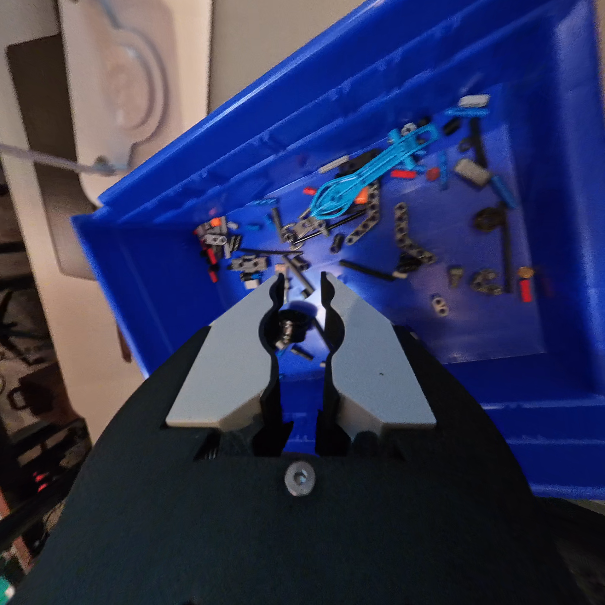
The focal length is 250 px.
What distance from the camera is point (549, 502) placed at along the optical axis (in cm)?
20.9

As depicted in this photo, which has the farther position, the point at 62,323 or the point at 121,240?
the point at 62,323

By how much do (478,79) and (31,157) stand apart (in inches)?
11.42

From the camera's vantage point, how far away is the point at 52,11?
24.6 centimetres

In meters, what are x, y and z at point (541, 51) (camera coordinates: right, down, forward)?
(0.112, -0.117, 0.119)

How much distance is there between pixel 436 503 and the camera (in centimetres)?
4.6

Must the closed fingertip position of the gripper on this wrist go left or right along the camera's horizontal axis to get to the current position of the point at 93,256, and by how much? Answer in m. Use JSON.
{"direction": "left", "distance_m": 0.147}

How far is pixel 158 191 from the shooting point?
0.547 feet

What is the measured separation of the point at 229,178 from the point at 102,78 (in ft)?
0.623

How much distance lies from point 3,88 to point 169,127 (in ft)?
0.814

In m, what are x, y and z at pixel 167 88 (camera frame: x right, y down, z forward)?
(-0.120, -0.190, 0.226)

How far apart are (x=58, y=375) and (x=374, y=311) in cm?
236.6

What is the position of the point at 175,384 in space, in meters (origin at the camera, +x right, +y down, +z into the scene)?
(-0.036, 0.023, 0.072)

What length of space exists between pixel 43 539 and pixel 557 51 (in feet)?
8.772

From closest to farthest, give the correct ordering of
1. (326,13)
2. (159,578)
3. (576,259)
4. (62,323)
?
(159,578), (576,259), (326,13), (62,323)

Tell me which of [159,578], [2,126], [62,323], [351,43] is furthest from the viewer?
[62,323]

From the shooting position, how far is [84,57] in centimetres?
24.2

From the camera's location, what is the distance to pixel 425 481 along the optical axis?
1.92 inches

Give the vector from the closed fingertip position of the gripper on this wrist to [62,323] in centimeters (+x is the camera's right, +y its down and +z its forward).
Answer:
(-37.5, 4.8, 24.5)

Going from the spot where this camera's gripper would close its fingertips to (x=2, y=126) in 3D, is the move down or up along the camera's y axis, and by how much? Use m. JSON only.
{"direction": "up", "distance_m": 0.203}

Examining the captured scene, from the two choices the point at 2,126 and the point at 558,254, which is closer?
the point at 558,254

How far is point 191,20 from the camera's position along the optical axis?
20.3 centimetres

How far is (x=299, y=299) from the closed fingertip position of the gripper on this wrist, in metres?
0.093

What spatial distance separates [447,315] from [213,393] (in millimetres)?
193

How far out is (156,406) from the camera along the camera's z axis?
0.066m

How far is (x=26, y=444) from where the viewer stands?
1615 mm

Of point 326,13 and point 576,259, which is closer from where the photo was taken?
point 576,259
